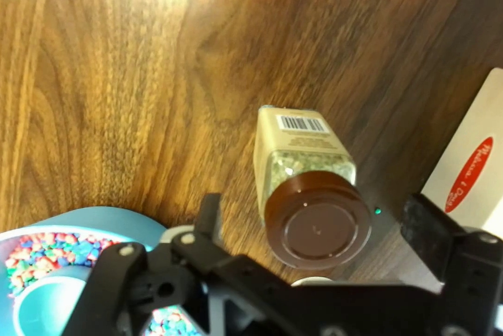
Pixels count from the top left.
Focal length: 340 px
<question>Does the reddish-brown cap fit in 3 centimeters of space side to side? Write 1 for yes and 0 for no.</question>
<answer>0</answer>
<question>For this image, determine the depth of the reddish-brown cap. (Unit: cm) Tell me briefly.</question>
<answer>13.9 centimeters.</answer>
